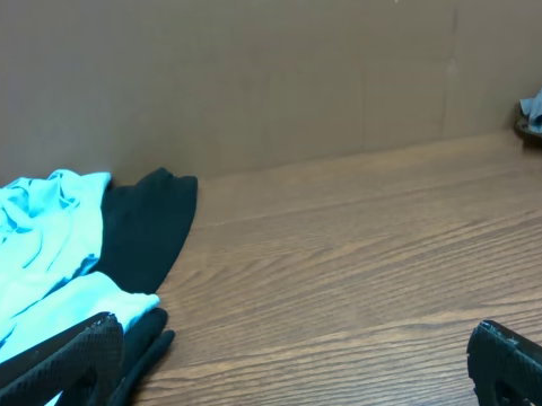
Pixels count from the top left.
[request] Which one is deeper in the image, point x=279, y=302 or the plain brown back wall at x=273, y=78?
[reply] Looks like the plain brown back wall at x=273, y=78.
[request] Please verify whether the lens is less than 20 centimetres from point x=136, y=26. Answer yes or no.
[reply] no
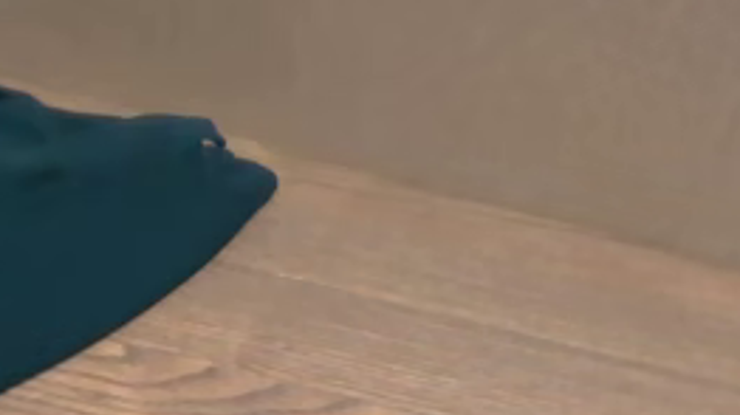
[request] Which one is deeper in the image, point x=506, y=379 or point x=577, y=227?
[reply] Looks like point x=577, y=227.
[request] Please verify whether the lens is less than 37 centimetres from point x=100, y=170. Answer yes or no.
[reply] no
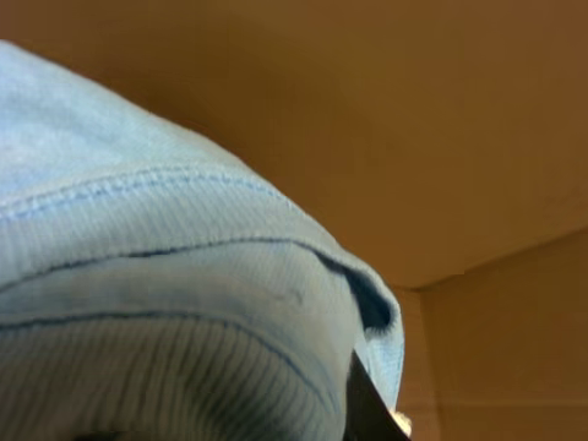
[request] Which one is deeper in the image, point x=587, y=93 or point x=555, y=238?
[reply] Looks like point x=555, y=238.
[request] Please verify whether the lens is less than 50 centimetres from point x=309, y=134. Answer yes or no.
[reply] yes
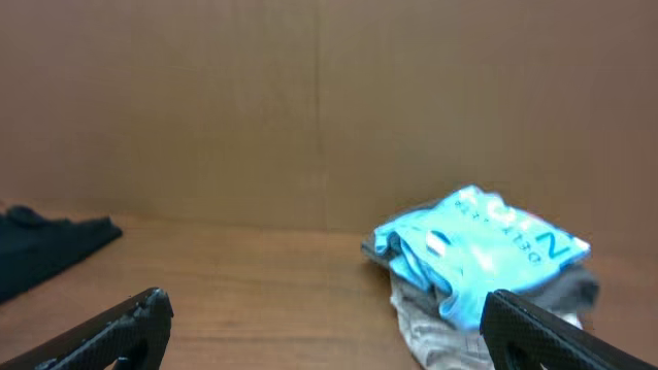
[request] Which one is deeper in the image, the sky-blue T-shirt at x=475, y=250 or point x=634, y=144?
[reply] Looks like point x=634, y=144.
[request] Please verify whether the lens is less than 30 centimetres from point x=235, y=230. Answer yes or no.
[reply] no
